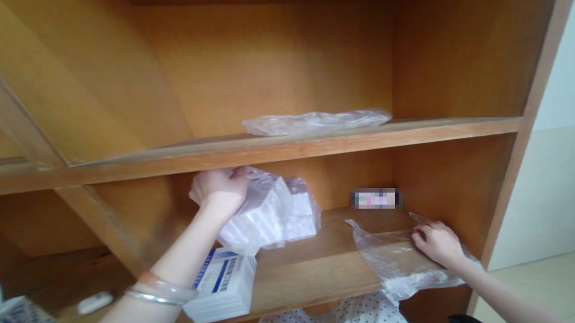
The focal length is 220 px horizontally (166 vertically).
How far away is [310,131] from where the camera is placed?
1.155ft

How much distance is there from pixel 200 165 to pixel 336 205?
497mm

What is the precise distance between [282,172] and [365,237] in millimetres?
329

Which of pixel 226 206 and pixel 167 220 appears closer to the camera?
pixel 226 206

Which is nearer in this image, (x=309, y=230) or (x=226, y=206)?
(x=226, y=206)

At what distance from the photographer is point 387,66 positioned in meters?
0.551

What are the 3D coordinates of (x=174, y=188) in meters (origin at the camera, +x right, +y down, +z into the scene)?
(-0.191, 0.064, 0.413)

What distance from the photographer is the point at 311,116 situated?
0.338m

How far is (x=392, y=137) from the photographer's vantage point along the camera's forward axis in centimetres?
24.4

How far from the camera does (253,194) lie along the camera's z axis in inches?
13.07

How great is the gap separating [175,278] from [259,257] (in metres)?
0.299

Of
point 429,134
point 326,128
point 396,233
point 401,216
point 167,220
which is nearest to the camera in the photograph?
point 429,134

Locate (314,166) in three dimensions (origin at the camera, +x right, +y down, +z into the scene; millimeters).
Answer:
(79, 20, 639)

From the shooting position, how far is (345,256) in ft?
1.376

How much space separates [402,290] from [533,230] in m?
0.903

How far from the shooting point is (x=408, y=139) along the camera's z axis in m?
0.245

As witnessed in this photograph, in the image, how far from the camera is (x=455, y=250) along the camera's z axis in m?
0.322

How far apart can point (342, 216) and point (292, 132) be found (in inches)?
15.25

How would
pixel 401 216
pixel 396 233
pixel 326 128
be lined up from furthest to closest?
pixel 401 216 > pixel 396 233 > pixel 326 128

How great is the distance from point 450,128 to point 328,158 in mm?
403

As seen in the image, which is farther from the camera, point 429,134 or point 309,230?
point 309,230

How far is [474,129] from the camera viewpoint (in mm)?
248

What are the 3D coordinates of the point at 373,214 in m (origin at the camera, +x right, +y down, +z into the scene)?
(0.243, 0.199, 0.574)
